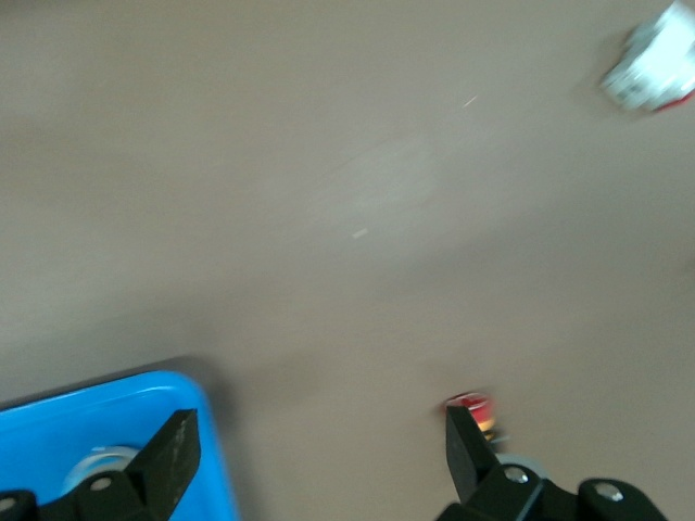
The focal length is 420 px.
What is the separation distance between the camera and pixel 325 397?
38.3 cm

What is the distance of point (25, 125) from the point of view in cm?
33.3

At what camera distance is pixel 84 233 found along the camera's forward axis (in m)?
0.343

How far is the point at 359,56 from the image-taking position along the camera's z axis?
0.381 metres

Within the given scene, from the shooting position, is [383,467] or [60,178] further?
[383,467]

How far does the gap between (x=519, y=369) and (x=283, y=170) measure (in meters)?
0.299

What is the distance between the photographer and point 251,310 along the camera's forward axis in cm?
36.9

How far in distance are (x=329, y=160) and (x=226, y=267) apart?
0.132m

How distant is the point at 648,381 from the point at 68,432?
56.0 centimetres

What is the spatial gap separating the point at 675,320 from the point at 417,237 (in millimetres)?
307

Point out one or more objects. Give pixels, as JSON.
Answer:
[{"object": "bell", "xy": [96, 470]}]

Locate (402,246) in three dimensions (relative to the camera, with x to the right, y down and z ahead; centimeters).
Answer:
(4.9, -1.4, 39.2)

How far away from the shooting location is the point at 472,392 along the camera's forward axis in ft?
1.340

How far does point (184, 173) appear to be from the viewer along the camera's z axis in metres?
0.356

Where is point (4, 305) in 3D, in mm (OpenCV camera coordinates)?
(-276, 35, 333)

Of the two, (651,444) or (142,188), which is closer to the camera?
(142,188)

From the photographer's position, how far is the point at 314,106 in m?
0.375
